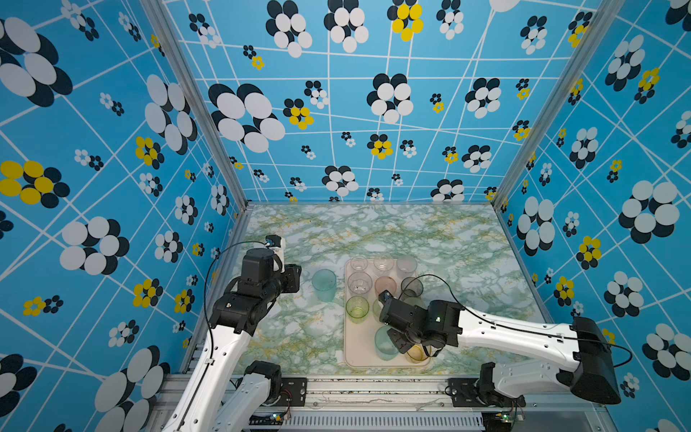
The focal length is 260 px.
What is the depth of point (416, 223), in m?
1.155
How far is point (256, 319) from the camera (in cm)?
49.7
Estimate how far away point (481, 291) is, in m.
0.955
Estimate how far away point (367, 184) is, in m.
1.201
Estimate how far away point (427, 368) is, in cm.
79.3
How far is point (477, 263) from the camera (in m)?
1.030
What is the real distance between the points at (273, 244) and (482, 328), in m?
0.482
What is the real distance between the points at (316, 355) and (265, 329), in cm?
19.1
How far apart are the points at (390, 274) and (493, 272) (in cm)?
39.2
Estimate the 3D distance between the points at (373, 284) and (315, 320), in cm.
23.1
